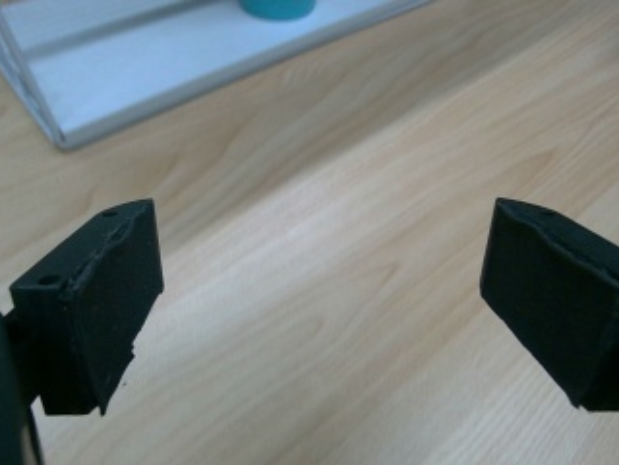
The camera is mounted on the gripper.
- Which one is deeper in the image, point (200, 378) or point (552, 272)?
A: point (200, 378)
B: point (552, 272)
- A
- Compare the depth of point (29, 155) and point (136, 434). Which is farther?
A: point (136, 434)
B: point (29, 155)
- B
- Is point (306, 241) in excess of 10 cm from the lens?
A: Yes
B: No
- A
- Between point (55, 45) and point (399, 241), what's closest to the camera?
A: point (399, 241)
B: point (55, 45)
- A
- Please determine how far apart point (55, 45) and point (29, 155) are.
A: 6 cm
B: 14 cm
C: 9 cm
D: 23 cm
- C
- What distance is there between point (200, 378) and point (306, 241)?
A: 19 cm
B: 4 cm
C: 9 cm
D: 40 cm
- C
